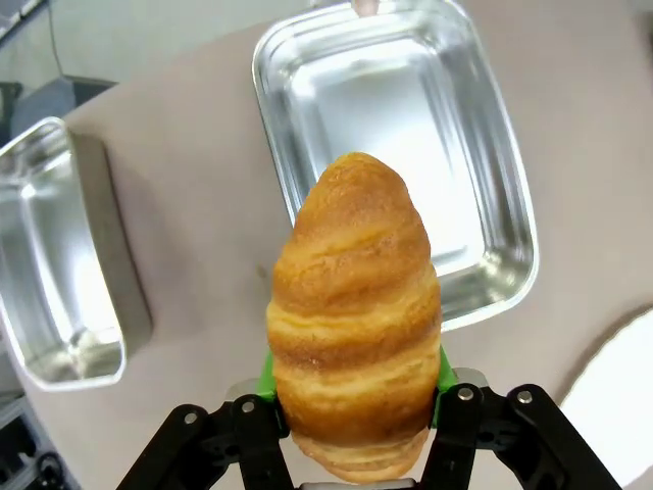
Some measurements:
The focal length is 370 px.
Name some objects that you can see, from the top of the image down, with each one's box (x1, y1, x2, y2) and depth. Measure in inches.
- rectangular metal tray: [253, 0, 539, 330]; 8.9 in
- rectangular metal tray: [0, 117, 151, 390]; 10.5 in

